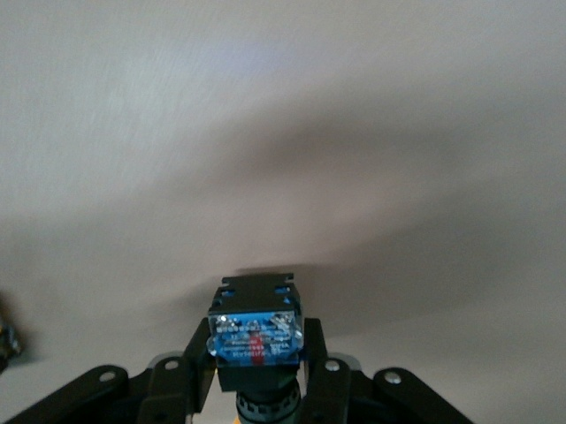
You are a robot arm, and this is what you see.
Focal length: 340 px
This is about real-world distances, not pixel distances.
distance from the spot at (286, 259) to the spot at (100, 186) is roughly 3.5 in
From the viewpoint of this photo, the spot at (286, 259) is 6.4 in away.
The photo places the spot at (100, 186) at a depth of 6.0 in.
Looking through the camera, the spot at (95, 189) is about 6.0 in away.
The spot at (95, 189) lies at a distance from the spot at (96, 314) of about 2.5 in.
